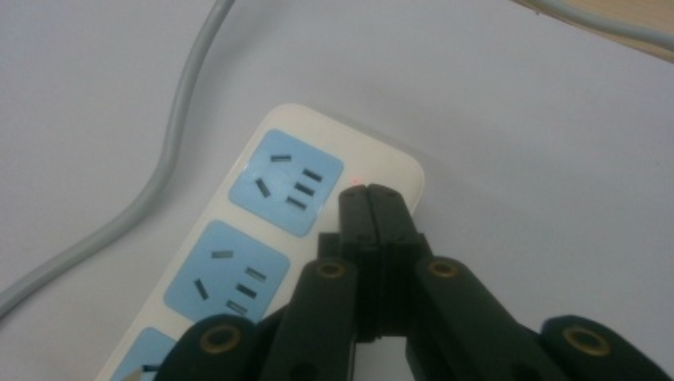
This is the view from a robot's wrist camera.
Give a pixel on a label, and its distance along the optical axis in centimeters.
can't see any label
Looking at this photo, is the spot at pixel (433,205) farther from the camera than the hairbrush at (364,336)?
hairbrush not visible
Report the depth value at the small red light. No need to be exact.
14 centimeters
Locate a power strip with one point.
(263,238)
